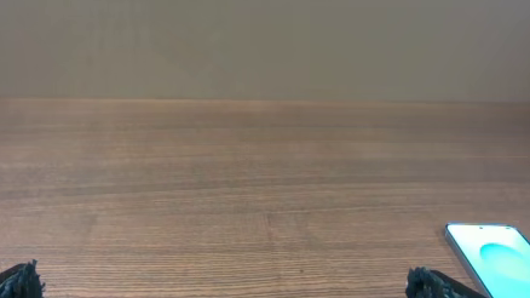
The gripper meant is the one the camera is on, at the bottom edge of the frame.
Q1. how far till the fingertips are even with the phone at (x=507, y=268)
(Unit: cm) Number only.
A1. 18.0

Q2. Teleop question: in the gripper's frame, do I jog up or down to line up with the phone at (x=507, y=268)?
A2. down

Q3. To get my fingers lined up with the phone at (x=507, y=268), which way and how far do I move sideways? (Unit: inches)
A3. 9.1 to the right

